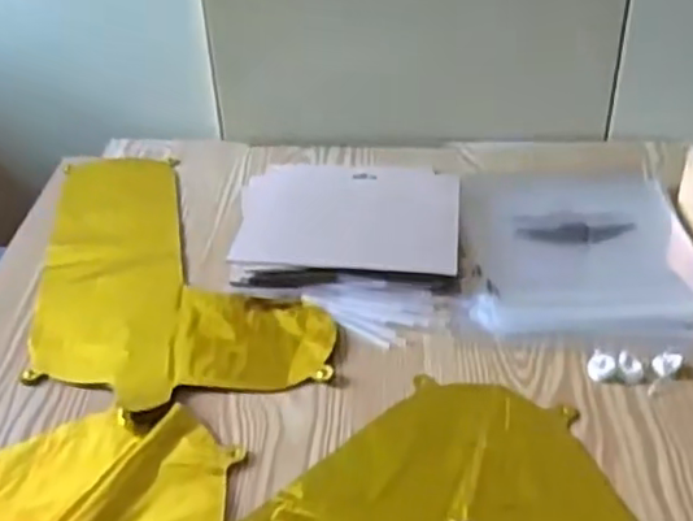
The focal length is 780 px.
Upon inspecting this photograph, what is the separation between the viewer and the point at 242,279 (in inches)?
28.11

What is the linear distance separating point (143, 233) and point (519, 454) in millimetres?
441

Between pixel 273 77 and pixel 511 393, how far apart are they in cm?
51.9

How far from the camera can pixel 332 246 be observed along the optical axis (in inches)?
29.12

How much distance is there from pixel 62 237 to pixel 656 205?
0.600 meters

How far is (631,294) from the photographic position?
69.1cm

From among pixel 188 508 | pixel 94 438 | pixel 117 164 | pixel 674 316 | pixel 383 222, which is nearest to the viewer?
pixel 188 508

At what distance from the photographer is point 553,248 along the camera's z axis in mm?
743

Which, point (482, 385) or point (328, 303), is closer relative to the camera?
point (482, 385)

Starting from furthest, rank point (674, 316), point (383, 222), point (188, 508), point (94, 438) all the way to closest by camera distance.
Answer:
point (383, 222) > point (674, 316) > point (94, 438) > point (188, 508)

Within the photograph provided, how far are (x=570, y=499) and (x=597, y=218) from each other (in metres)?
0.348

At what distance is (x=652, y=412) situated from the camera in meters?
0.575

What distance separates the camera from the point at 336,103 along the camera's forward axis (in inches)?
38.36

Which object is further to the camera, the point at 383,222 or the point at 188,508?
the point at 383,222

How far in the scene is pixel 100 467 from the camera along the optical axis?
54.6cm

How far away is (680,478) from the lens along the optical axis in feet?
1.723

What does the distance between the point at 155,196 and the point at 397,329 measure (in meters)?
0.348

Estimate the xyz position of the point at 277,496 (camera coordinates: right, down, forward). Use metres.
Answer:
(-0.046, 0.158, 0.526)

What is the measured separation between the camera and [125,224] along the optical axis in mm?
814

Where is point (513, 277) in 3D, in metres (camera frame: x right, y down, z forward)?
(0.151, 0.015, 0.708)

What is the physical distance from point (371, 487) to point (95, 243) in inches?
15.78

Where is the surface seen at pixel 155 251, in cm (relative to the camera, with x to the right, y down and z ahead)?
(-18.7, -0.9, 76.7)
